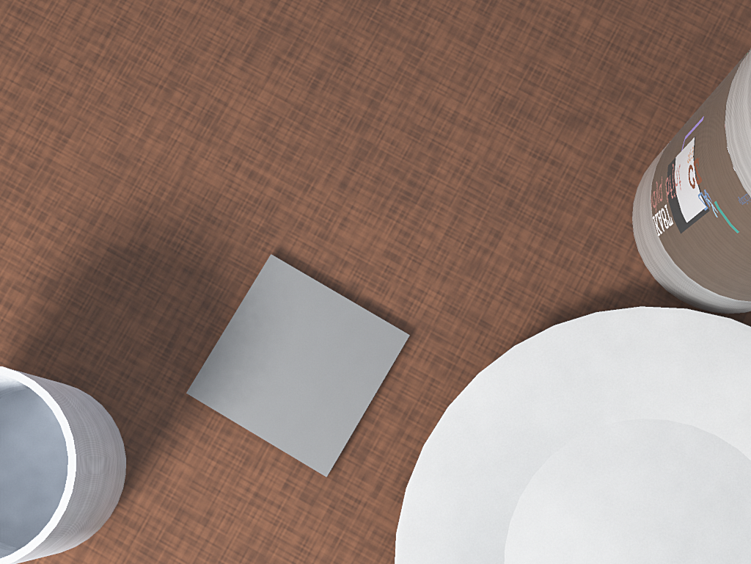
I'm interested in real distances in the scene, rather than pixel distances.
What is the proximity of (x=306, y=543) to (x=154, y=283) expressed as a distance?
0.14 m

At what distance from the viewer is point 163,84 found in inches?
22.72

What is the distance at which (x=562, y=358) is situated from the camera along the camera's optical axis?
21.25 inches

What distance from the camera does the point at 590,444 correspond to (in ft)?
1.79

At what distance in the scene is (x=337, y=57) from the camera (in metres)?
0.58

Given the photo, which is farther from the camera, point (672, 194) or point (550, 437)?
point (550, 437)

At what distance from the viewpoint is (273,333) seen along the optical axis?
553 mm

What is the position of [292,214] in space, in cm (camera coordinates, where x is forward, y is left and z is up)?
(56.7, 3.9, 3.2)

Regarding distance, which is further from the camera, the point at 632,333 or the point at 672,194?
the point at 632,333

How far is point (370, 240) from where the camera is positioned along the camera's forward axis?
1.853ft

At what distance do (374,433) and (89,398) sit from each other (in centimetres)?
13.0

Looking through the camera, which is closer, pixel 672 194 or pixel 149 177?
pixel 672 194

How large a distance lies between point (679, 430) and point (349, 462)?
0.15 m

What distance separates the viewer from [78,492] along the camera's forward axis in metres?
0.47

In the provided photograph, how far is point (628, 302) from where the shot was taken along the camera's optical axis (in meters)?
0.56

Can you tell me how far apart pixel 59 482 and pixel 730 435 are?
0.30 meters

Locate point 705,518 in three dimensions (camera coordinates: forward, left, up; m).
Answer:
(0.540, -0.148, -0.106)

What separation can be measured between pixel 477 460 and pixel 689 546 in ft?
0.34

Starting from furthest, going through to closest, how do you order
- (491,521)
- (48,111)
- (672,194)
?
(48,111) > (491,521) > (672,194)

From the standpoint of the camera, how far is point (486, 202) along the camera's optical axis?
567 millimetres

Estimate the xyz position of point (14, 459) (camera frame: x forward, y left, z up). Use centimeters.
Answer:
(54.6, 16.4, -8.0)

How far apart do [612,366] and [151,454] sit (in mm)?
213

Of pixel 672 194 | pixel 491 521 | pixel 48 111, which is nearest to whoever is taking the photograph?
pixel 672 194
